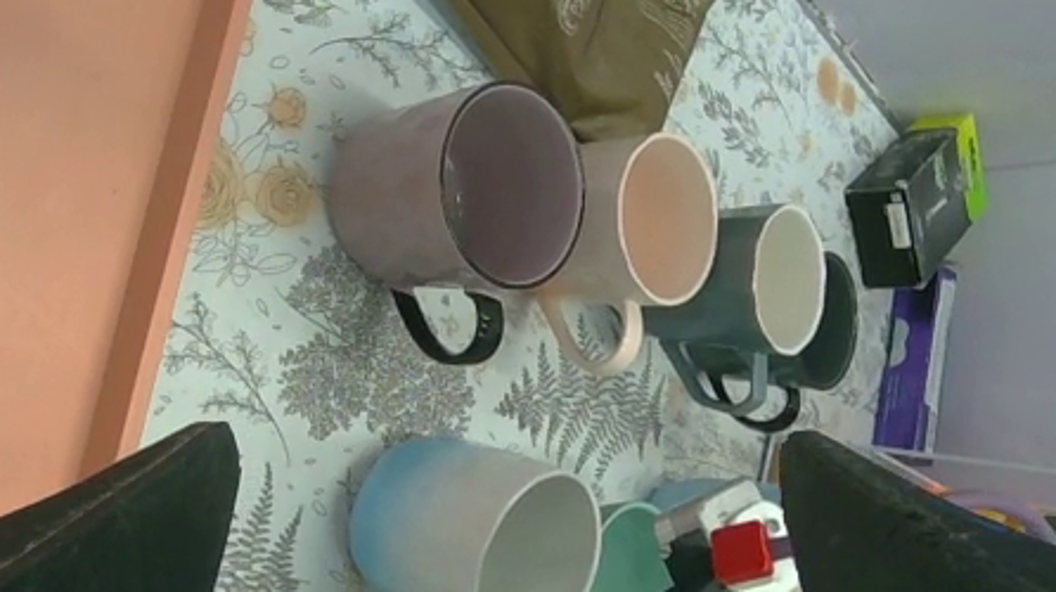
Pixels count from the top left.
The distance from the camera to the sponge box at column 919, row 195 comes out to 800 mm.
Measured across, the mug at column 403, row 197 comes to 111 mm.
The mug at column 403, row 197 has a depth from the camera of 386 mm.
